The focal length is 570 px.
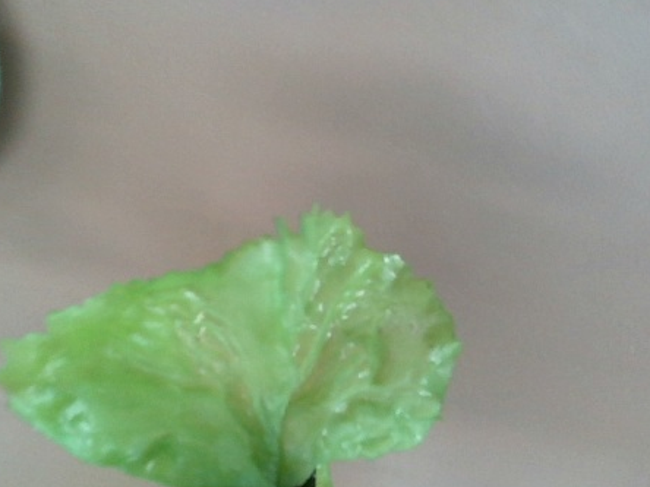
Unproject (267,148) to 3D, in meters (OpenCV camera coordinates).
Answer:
(-0.039, -0.063, 0.382)

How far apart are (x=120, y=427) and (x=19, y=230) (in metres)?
0.31

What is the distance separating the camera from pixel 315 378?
0.14 metres

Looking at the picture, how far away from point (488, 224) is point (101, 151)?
10.92 inches

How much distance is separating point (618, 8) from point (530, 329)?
249 mm

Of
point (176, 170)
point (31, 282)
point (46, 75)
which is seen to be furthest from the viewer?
point (31, 282)

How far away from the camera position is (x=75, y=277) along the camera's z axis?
41.2 centimetres

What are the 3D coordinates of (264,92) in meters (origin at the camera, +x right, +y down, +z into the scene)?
(-0.038, -0.095, 0.365)

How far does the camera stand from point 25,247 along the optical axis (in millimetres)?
397

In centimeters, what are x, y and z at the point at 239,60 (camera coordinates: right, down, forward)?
(-5.3, -11.2, 35.4)

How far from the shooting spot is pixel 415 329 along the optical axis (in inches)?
5.67

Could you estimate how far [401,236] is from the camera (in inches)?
16.71

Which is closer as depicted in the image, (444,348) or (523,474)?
(444,348)

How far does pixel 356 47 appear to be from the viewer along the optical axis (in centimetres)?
35.8

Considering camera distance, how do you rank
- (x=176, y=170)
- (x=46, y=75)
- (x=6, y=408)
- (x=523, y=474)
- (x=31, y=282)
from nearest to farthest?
(x=46, y=75), (x=176, y=170), (x=31, y=282), (x=6, y=408), (x=523, y=474)

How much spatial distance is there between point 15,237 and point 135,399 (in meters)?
0.32

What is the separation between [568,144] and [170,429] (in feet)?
1.19

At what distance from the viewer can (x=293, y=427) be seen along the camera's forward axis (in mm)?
134

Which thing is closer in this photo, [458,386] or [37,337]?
[37,337]

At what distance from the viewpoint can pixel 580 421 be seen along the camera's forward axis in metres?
0.55

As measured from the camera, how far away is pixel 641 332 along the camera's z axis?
19.57 inches

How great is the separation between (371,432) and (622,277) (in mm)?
400

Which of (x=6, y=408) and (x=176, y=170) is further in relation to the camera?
(x=6, y=408)
